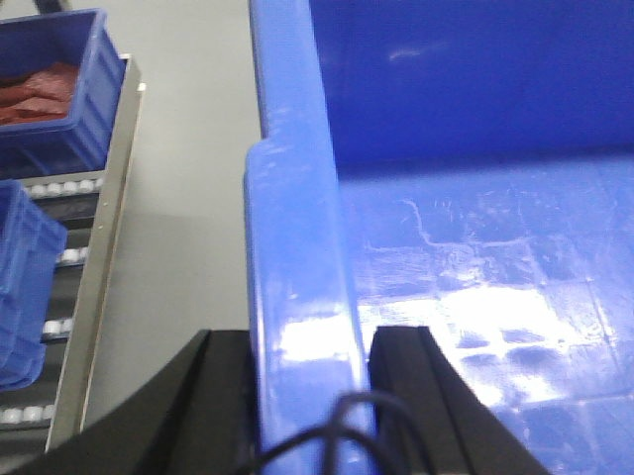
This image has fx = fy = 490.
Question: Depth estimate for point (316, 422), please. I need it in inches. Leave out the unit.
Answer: 3.9

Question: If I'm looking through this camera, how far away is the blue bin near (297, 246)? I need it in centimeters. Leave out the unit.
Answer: 11.4

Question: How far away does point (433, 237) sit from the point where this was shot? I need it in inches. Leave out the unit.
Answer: 12.1

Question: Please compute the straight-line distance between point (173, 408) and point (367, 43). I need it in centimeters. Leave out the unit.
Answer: 20.3

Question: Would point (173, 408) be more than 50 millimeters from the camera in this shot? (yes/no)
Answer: yes

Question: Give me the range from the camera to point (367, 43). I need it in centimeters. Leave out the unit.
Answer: 24.0

